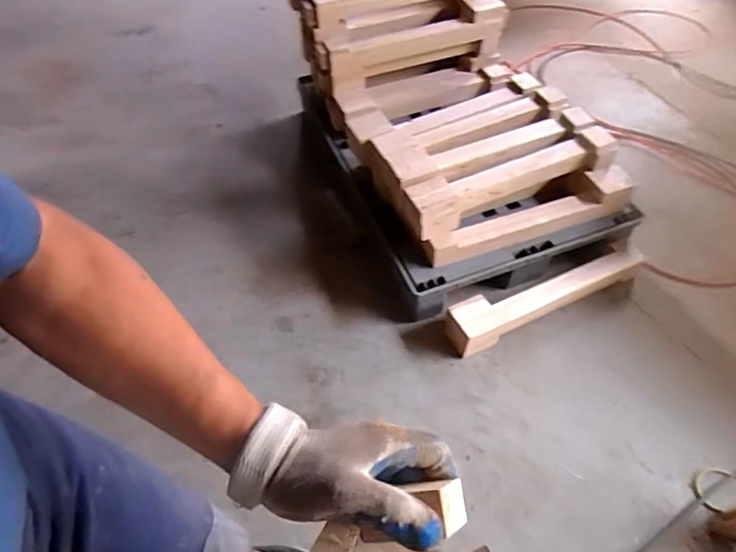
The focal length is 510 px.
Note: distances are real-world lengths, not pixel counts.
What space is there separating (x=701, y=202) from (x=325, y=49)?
1.440 metres

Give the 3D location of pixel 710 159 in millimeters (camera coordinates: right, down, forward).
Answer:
(1333, -454, 1987)

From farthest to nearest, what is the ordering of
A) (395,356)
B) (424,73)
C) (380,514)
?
1. (424,73)
2. (395,356)
3. (380,514)

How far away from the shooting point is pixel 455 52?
1.858m

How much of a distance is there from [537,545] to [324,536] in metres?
0.937

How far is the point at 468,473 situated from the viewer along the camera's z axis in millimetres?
1258

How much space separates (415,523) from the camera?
322 millimetres

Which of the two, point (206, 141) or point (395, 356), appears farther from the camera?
point (206, 141)

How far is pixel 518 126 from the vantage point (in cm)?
156.7

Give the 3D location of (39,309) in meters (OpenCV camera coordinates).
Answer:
(-0.222, 0.023, 0.349)

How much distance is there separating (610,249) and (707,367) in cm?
41.6

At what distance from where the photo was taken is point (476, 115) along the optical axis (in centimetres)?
160.1

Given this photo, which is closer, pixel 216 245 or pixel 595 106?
pixel 216 245

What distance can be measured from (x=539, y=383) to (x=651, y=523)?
1.286 ft

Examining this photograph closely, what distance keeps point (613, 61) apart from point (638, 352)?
1.541 m

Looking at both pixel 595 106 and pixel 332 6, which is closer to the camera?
pixel 332 6

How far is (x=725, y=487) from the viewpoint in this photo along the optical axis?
1.198 m

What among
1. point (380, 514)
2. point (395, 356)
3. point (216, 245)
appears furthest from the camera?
point (216, 245)

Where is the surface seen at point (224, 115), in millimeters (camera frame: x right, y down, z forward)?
(-594, -662, 2125)

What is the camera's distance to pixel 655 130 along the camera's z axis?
6.912ft

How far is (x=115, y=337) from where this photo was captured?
348 mm

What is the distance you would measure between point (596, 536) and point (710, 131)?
171.6 cm

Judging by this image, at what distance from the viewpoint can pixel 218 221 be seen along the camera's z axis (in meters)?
1.739
